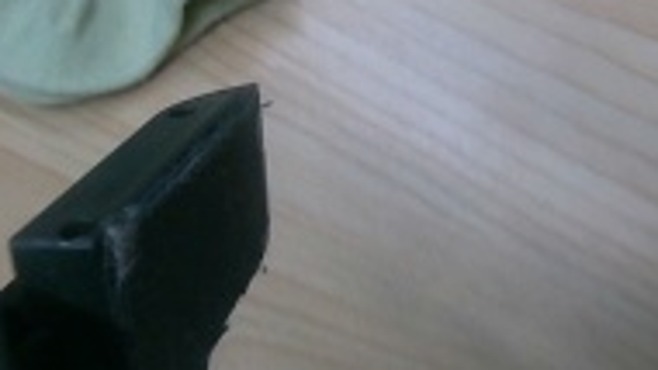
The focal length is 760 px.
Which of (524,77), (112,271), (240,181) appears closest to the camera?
(112,271)

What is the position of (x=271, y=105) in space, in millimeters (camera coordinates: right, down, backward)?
(-12, -18, -170)

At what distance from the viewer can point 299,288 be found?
15.0 centimetres

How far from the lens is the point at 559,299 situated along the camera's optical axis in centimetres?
13.5

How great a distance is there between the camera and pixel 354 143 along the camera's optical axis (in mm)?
160

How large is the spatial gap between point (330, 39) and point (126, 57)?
1.86 inches

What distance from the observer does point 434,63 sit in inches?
6.42

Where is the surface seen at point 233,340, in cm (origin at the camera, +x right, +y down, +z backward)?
(-1.7, 2.8, -15.0)

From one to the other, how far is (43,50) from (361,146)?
0.08 m

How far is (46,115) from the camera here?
18.5cm

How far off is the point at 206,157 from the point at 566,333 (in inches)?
3.10

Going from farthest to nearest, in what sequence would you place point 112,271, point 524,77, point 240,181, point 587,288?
point 524,77, point 587,288, point 240,181, point 112,271

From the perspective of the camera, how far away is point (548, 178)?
14.5 cm

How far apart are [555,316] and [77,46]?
0.399ft

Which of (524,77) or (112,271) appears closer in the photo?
(112,271)

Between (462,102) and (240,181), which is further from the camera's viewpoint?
(462,102)

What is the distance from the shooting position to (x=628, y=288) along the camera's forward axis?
5.19 inches

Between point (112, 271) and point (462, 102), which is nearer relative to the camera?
point (112, 271)

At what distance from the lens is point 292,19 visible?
0.18 meters

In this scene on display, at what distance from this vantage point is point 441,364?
13.7 centimetres

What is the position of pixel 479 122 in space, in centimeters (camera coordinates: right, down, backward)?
(3.1, -1.3, -15.4)

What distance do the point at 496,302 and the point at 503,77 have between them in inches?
1.91

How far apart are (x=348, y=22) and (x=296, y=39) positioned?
13 mm
